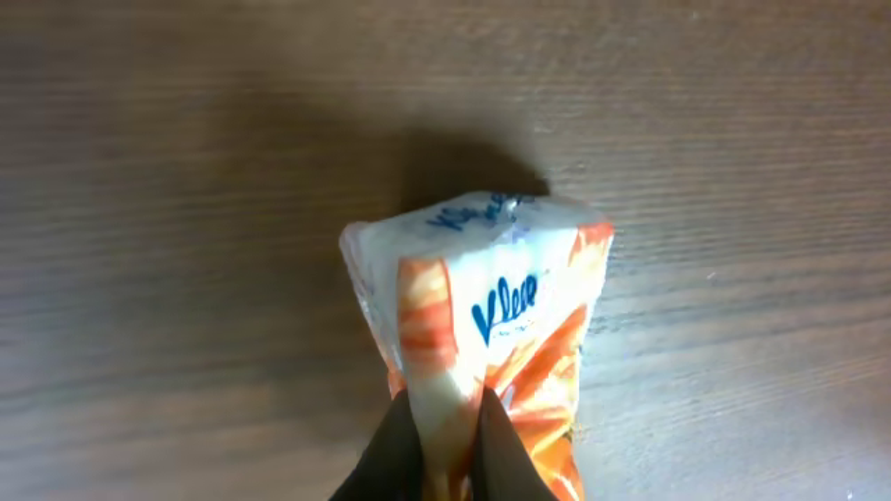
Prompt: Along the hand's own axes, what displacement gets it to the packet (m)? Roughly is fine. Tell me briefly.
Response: Head 0.01 m right, 0.04 m up and 0.01 m back.

